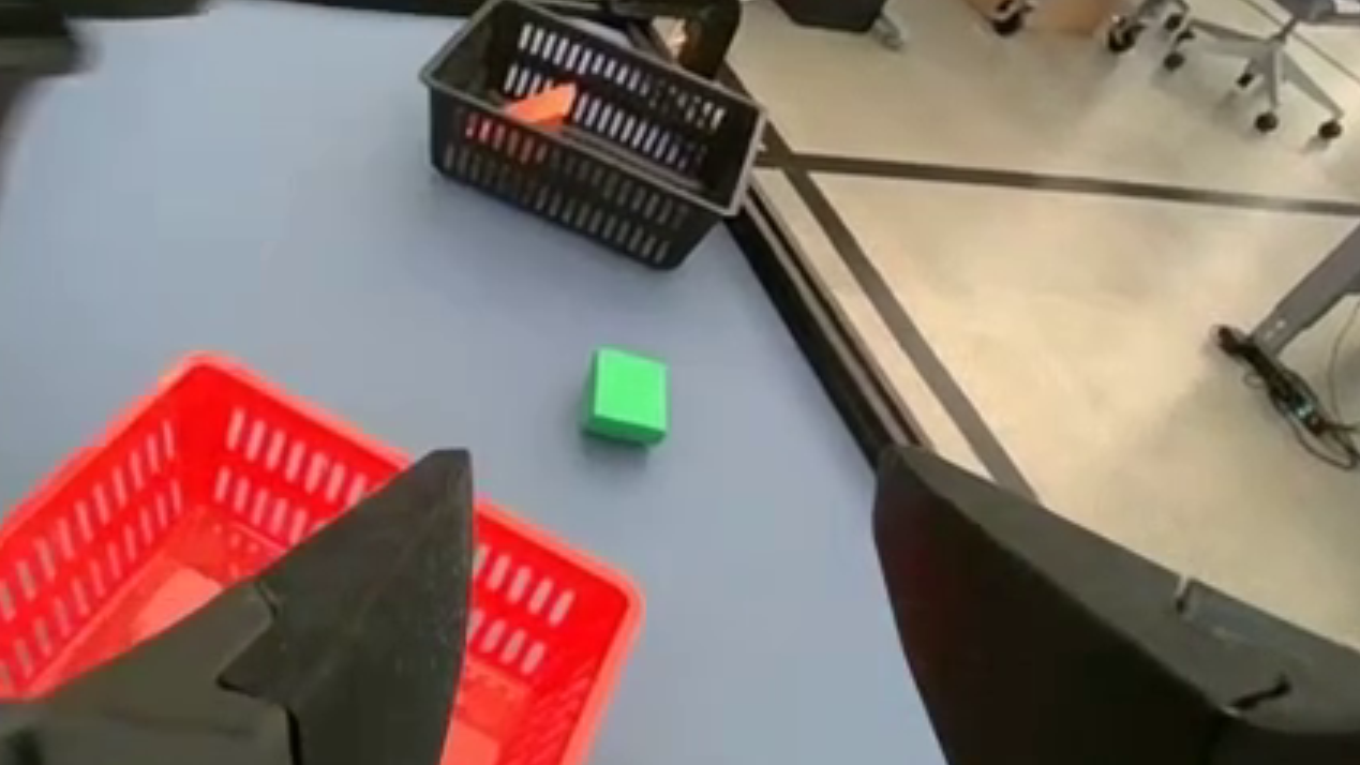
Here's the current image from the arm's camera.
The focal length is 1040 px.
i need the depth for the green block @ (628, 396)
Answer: Approximately 0.398 metres.
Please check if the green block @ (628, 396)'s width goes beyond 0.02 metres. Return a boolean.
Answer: true
